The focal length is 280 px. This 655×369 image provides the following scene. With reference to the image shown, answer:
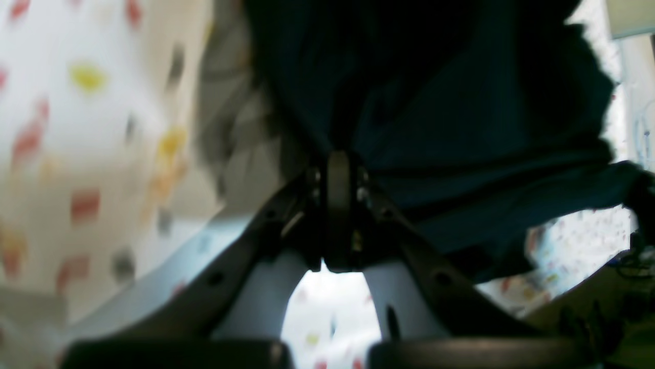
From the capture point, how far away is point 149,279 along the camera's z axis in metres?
0.115

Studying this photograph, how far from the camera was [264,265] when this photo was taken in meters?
0.071

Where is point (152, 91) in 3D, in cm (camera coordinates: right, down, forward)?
(-7.6, -4.0, 11.6)

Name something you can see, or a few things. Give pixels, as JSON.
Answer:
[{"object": "dark t-shirt", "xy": [460, 122]}]

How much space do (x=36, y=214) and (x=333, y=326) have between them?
0.468 feet

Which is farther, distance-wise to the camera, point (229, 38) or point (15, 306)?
point (229, 38)

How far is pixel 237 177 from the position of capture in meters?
0.134

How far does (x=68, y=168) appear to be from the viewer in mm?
102

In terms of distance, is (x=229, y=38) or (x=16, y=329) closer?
(x=16, y=329)

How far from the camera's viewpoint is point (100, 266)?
0.107m

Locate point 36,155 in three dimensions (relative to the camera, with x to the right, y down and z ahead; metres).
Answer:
(-0.106, -0.011, 0.097)

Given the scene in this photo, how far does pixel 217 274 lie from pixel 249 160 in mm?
81

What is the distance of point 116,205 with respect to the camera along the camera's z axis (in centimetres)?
11.0

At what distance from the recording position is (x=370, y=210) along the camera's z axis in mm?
88

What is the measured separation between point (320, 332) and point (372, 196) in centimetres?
10.3

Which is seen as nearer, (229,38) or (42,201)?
(42,201)

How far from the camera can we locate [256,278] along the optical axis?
67 millimetres
